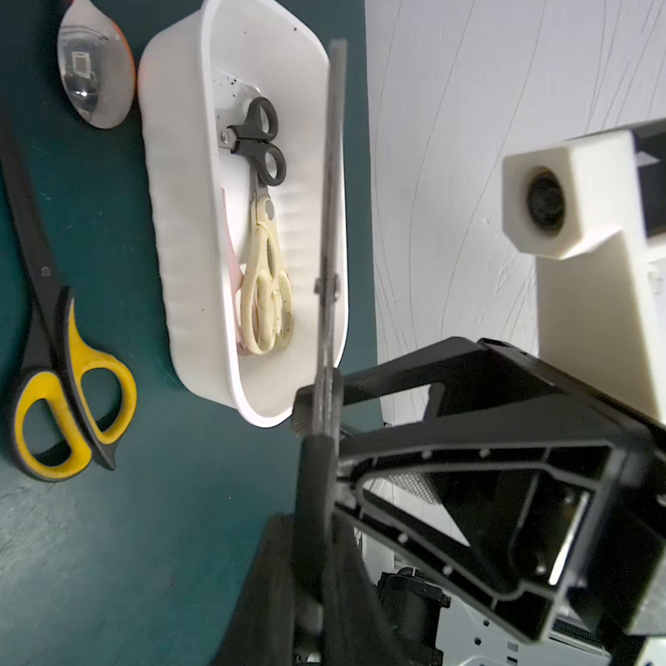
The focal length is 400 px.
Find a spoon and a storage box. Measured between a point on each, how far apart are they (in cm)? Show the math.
Spoon: at (94, 73), depth ~ 19.9 cm
Storage box: at (177, 214), depth ~ 21.7 cm
Gap across the image ~ 7.1 cm
Depth gap = 21.7 - 19.9 = 1.8 cm
Total distance = sqrt(gap across the image**2 + depth gap**2) = sqrt(7.1**2 + 1.8**2) = 7.3 cm
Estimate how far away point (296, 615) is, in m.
0.073
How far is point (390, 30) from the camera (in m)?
0.554
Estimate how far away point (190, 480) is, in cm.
28.0
